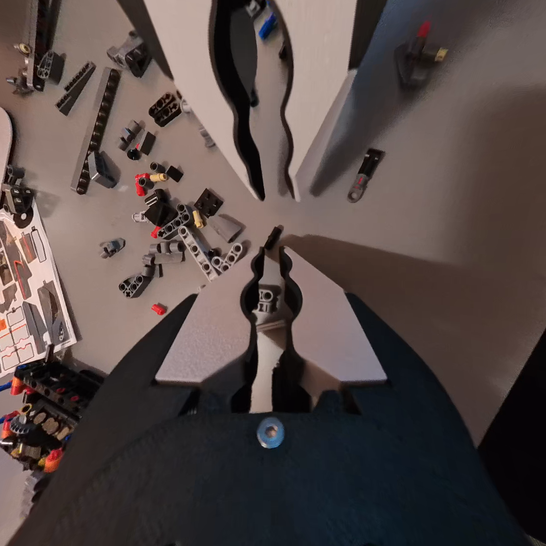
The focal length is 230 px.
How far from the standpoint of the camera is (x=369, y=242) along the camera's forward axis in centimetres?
14.0

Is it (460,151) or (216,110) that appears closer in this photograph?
(216,110)

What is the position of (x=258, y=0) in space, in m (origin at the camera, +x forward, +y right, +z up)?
(0.150, -0.010, 0.179)

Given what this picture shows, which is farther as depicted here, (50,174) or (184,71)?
(50,174)

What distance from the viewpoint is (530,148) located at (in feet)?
0.386

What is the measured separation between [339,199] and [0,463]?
416 mm

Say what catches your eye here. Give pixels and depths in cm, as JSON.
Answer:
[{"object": "small black pin", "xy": [273, 236], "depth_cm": 15.1}]

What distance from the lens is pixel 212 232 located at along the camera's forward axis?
0.168 metres

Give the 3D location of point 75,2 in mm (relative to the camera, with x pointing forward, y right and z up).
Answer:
(197, -169, 233)

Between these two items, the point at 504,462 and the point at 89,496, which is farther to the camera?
the point at 504,462

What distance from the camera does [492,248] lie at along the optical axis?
12.3 cm

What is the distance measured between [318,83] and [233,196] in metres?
0.096

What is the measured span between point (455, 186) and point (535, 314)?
0.079 metres

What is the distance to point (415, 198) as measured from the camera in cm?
13.2

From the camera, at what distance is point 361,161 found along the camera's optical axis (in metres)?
0.140

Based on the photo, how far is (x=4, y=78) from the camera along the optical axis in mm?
223

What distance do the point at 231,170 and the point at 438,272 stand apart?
0.147m

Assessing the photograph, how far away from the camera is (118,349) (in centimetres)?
19.3
